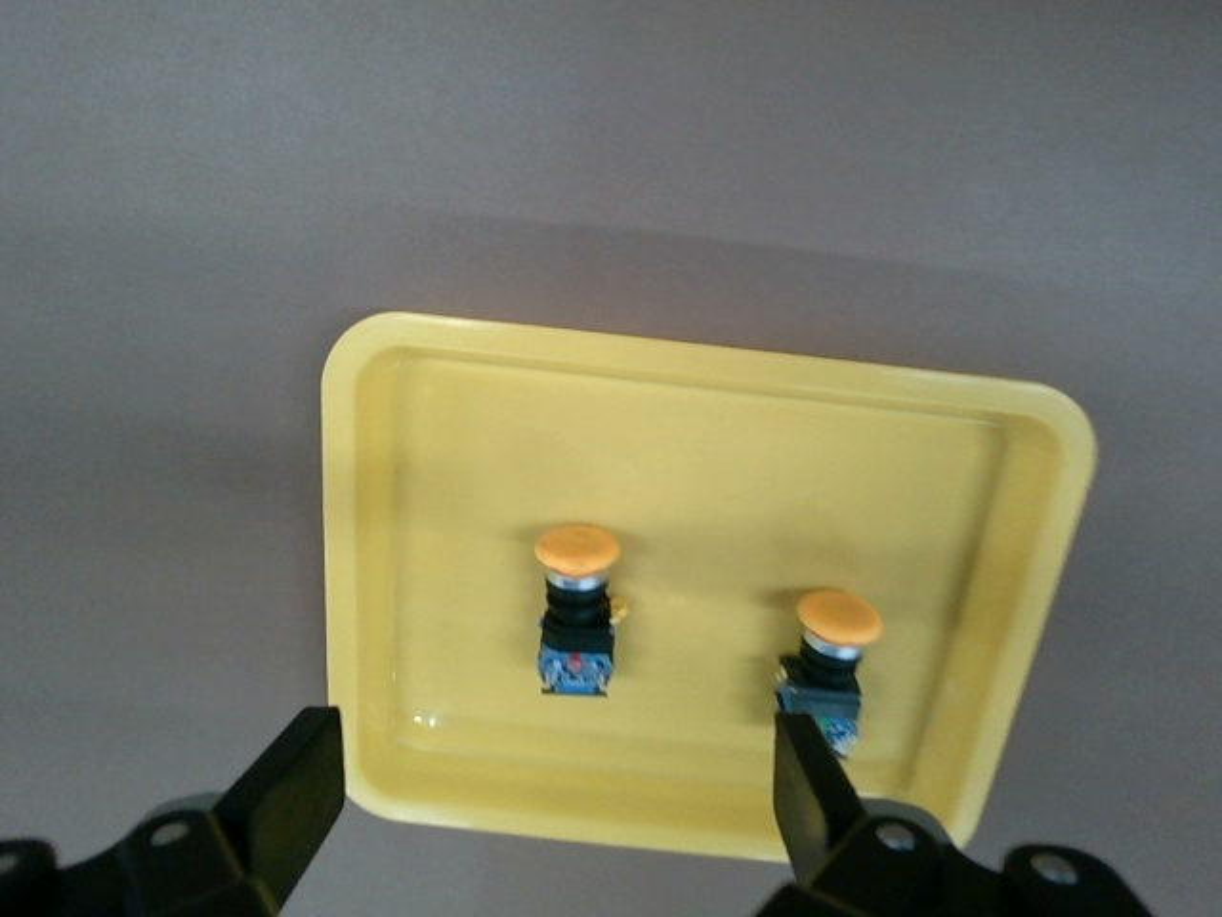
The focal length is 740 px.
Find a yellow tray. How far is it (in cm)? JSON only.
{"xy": [757, 478], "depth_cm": 35.0}
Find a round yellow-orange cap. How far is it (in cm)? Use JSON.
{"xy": [837, 616], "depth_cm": 34.7}
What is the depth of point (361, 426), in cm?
32.4
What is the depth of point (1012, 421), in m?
0.324
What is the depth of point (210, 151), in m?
0.314
